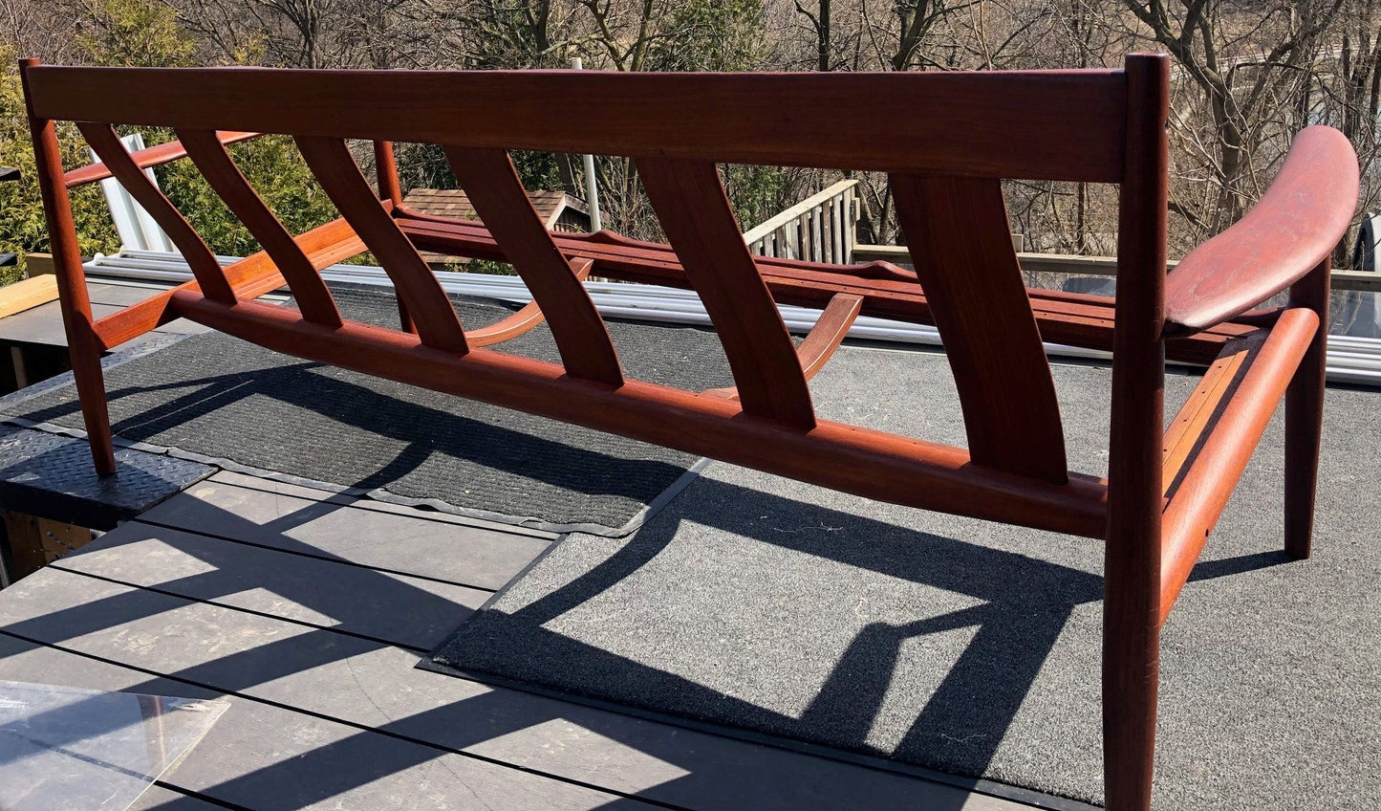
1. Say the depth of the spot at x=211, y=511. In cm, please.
325 cm.
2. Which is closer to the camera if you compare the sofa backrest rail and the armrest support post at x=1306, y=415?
The sofa backrest rail.
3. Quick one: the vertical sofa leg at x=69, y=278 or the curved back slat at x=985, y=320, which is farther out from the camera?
The vertical sofa leg.
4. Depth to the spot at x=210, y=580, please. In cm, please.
293 cm.
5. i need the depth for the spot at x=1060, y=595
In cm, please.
269 cm.
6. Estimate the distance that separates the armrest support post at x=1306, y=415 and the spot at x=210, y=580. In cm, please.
198 cm.
